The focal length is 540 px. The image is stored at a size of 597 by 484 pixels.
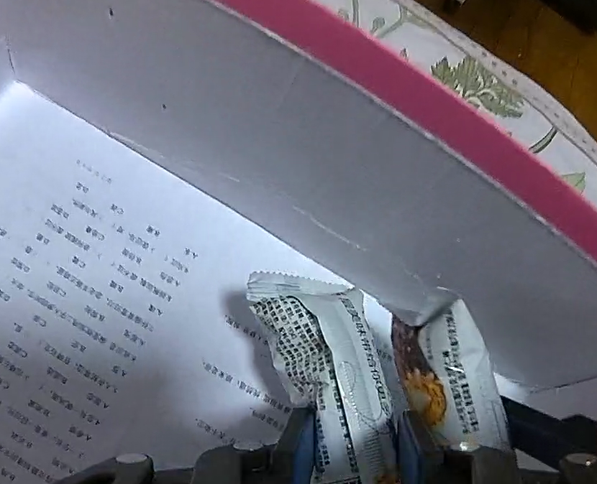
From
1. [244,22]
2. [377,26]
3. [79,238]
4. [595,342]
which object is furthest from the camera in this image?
[377,26]

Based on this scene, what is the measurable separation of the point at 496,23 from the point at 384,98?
1158mm

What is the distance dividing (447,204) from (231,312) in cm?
8.9

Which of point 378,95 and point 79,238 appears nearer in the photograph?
point 378,95

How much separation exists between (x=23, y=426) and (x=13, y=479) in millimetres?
18

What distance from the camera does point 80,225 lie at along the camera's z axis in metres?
0.19

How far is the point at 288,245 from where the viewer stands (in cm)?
20.6

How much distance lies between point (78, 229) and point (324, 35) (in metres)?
0.12

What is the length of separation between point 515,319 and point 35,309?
0.544 ft

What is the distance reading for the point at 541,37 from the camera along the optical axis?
3.767 ft

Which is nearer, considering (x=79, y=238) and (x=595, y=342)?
(x=595, y=342)

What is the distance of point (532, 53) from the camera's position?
1.10 meters

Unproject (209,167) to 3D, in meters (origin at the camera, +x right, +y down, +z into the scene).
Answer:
(-0.031, -0.026, 0.185)

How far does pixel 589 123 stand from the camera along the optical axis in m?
1.08

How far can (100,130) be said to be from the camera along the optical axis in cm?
19.7

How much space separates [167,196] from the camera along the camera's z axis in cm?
20.2

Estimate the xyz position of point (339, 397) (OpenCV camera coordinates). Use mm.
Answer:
(11, 42, 141)

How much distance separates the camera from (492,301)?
171 mm

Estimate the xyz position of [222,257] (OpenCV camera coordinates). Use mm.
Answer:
(-28, 5, 200)

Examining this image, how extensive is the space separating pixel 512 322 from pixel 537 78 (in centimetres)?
108.1

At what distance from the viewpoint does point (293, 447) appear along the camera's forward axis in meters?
0.11

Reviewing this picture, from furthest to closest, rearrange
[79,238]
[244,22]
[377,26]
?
1. [377,26]
2. [79,238]
3. [244,22]

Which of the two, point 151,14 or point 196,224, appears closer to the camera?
point 151,14
